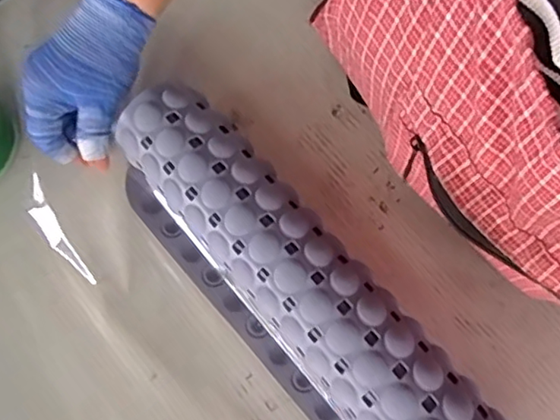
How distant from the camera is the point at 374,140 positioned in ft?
1.67

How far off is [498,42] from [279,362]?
29.4cm

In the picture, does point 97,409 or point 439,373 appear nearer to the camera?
point 439,373

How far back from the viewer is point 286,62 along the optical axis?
547 mm

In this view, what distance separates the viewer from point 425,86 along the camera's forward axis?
27.2 centimetres

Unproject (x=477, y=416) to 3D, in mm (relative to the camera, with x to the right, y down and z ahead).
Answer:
(129, 134, 362)

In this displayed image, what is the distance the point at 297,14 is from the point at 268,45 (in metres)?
0.05

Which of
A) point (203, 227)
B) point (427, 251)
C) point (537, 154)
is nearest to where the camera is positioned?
point (537, 154)

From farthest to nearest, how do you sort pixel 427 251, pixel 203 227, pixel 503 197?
pixel 427 251 → pixel 203 227 → pixel 503 197

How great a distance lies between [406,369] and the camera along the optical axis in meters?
0.37

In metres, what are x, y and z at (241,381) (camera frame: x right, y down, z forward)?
(-0.029, 0.132, 0.436)

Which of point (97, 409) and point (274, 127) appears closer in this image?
point (97, 409)

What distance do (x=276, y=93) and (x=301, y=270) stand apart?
8.21 inches

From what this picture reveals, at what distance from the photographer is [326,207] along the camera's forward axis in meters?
0.48

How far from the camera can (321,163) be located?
50.0 centimetres

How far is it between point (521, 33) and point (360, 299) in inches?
8.63

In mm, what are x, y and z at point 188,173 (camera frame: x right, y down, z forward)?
(-68, -27, 425)

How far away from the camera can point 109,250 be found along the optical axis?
1.555 feet

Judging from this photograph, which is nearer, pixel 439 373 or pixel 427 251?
pixel 439 373

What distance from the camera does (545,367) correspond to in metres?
0.44

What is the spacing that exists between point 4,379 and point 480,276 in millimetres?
386

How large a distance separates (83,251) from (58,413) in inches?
4.95

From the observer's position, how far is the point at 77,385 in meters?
0.44
